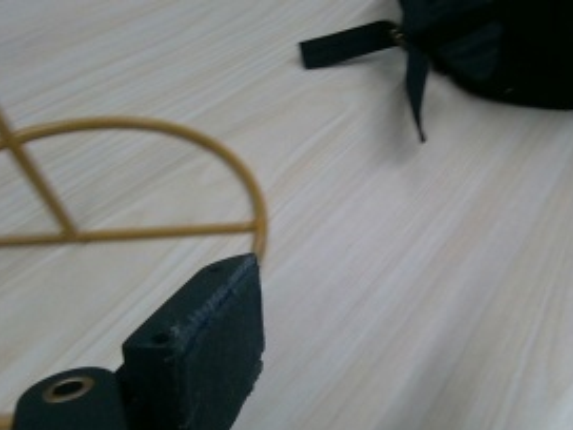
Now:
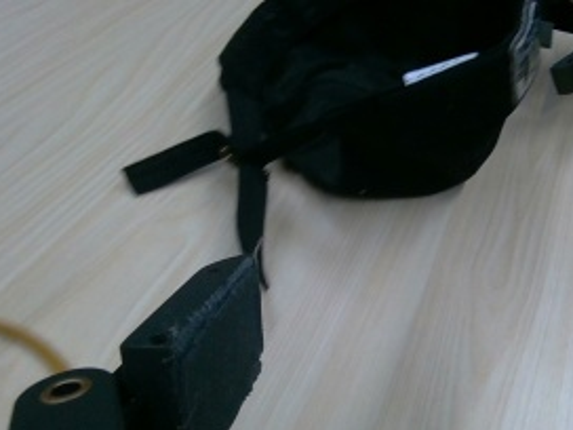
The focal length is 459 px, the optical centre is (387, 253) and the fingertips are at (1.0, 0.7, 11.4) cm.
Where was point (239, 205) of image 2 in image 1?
[407, 74]
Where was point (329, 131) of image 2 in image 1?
[495, 19]
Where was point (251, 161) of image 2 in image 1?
[418, 44]
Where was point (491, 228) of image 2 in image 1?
out of view
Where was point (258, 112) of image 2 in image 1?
[427, 5]
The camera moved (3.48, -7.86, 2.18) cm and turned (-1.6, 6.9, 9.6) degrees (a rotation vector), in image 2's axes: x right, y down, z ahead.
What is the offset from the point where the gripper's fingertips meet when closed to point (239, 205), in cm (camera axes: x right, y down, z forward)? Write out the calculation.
Same point in image 1: (407, 74)
Lens distortion: small
Without the rotation = (407, 74) rotated by (1.6, -6.9, -9.6) degrees = (320, 62)
Parallax in y = 62 - 205 = -143 px
Pixels from centre = 62 - 253 = -191 px
Depth = (focal length * move down - pixels from centre * move ahead) / parallax = (459 * (-7.86) - (-191) * 2.18) / (-143) = (-3607.74 - (-416.38)) / (-143) = -3191.36 / (-143) = 22.3 cm
Right of the camera = (x - centre x) * depth / focal length = (239 - 387) * 22.3 / 459 = -7.2 cm
Down from the camera = (y - centre y) * depth / focal length = (205 - 253) * 22.3 / 459 = -2.3 cm
From the fingertips = (right, down, depth) - fingertips = (-7.2, -2.3, 22.3) - (1.0, 0.7, 11.4) = (-8.2, -3.0, 10.9) cm
Would closing now pinch that exact spot? no
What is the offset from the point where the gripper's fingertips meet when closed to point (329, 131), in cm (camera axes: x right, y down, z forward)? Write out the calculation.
Same point in image 1: (495, 19)
Lens distortion: small
Without the rotation = (495, 19) rotated by (1.6, -6.9, -9.6) degrees = (398, -4)
Parallax in y = -4 - 131 = -135 px
Pixels from centre = -4 - 253 = -257 px
Depth = (focal length * move down - pixels from centre * move ahead) / parallax = (459 * (-7.86) - (-257) * 2.18) / (-135) = (-3607.74 - (-560.26)) / (-135) = -3047.48 / (-135) = 22.6 cm
Right of the camera = (x - centre x) * depth / focal length = (329 - 387) * 22.6 / 459 = -2.9 cm
Down from the camera = (y - centre y) * depth / focal length = (131 - 253) * 22.6 / 459 = -6.0 cm
From the fingertips = (right, down, depth) - fingertips = (-2.9, -6.0, 22.6) - (1.0, 0.7, 11.4) = (-3.9, -6.7, 11.2) cm
Would closing now pinch that exact spot? no
